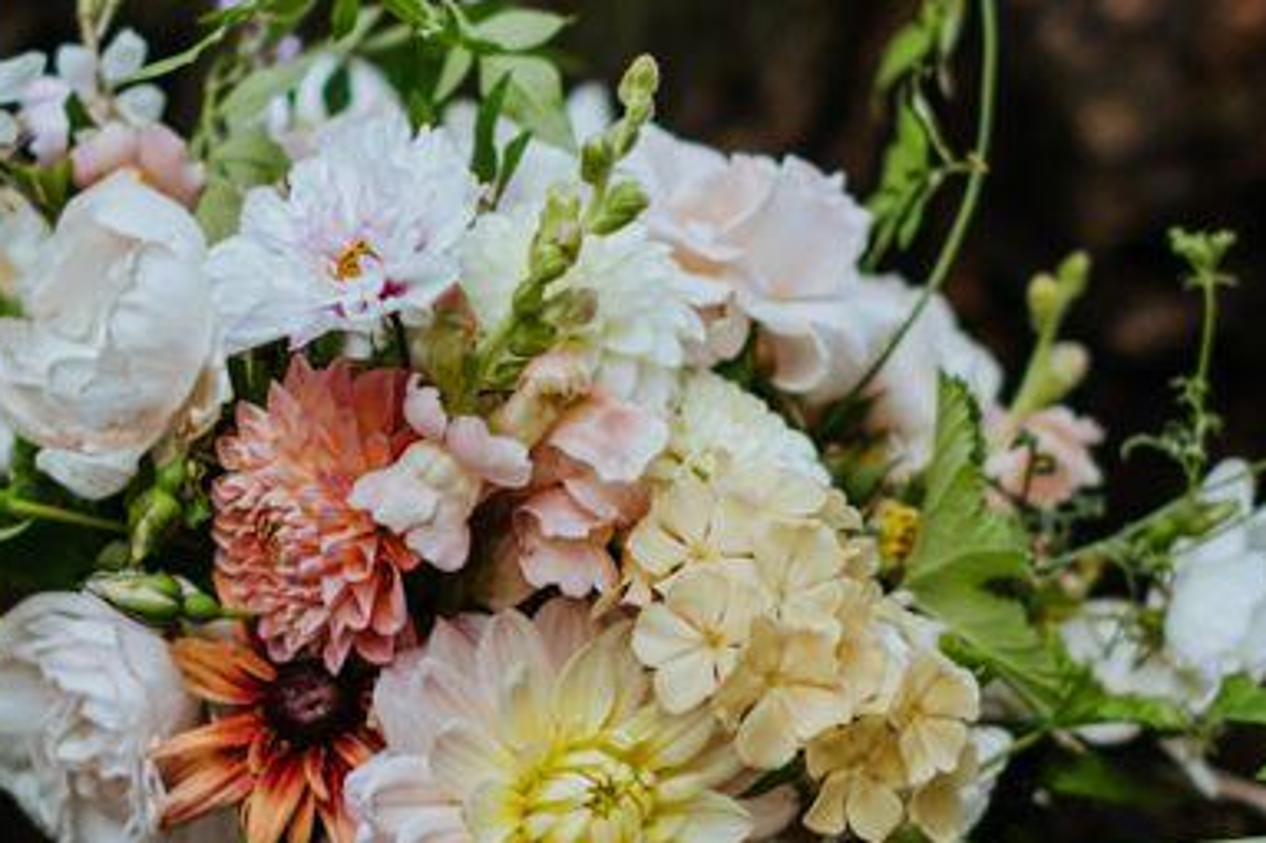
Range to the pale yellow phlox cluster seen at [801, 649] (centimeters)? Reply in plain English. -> It's roughly 65.7 cm from the lens.
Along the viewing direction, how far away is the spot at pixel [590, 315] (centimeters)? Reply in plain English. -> The depth is 66.7 cm.
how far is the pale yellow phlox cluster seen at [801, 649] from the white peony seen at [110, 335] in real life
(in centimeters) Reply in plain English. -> Somewhere around 17.2 cm.
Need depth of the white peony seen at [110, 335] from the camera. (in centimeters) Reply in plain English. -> It's about 66.3 cm away.
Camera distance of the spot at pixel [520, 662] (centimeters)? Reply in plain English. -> Close to 66.5 cm.
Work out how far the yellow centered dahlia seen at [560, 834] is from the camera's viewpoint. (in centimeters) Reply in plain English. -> Somewhere near 65.0 cm.
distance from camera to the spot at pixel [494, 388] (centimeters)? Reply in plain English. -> Looks like 67.0 cm.
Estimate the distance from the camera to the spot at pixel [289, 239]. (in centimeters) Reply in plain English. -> The camera is 65.9 cm from the spot at pixel [289, 239].
